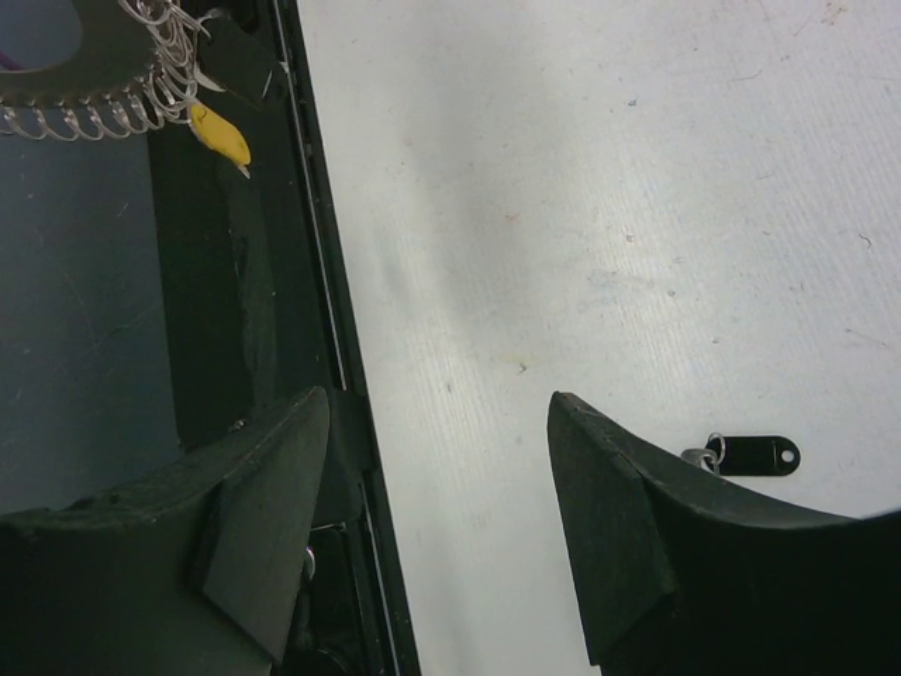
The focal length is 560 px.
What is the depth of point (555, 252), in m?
0.361
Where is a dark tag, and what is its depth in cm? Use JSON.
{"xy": [752, 457], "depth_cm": 30.6}
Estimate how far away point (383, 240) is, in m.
0.398
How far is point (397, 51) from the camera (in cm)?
42.4
